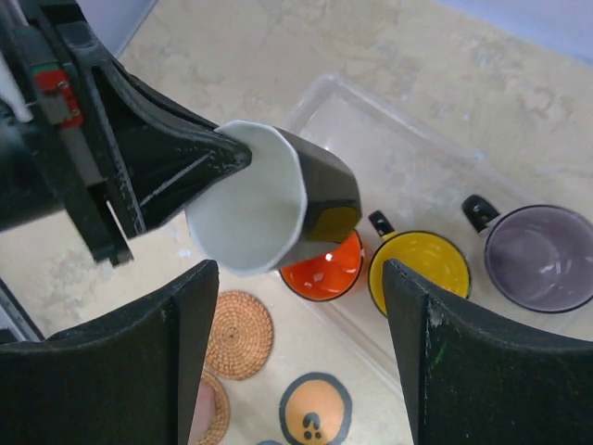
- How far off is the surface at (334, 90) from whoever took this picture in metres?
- 0.472 meters.
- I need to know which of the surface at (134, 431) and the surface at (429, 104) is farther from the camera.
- The surface at (429, 104).
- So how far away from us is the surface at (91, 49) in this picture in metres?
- 0.117 meters.
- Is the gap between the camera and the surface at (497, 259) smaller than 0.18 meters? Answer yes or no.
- No.
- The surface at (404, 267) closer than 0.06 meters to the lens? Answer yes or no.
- No.
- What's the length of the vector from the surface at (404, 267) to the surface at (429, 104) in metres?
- 0.360 meters.
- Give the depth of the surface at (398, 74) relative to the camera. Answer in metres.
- 0.449 meters.
